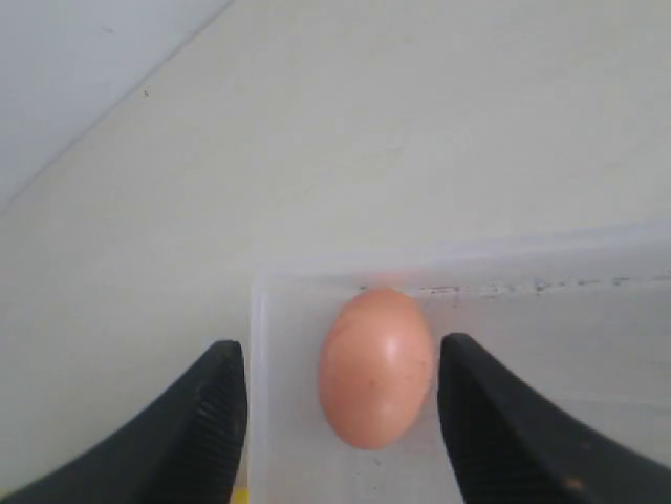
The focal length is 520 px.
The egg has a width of forty-five millimetres.
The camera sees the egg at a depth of one hundred seventy-three millimetres.
